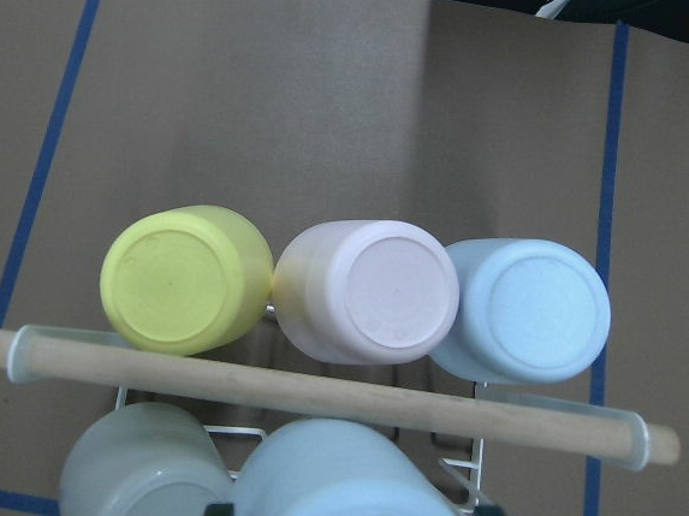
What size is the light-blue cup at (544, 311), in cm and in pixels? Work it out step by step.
Actual size ≈ 6.0 cm
Endpoints: (458, 311), (610, 311)
Size in pixels = 610 − 458 = 152 px
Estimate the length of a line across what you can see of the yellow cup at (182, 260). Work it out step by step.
Actual size ≈ 5.6 cm
Endpoints: (173, 211), (201, 350)
Size in pixels = √((201 − 173)² + (350 − 211)²) = 142 px
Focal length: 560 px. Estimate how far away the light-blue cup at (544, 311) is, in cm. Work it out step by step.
Distance from the camera = focal length × actual size / size in pixels = 560 × 6.0 / 152 = 22.1 cm
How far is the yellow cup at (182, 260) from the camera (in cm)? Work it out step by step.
Distance from the camera = focal length × actual size / size in pixels = 560 × 5.6 / 142 = 22.1 cm
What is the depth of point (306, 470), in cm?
14.7
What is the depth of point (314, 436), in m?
0.168
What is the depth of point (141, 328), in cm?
21.6
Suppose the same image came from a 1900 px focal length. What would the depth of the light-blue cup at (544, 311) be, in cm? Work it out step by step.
Distance from the camera = focal length × actual size / size in pixels = 1900 × 6.0 / 152 = 75.0 cm
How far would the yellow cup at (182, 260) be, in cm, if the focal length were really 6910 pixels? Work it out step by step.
Distance from the camera = focal length × actual size / size in pixels = 6910 × 5.6 / 142 = 272.5 cm
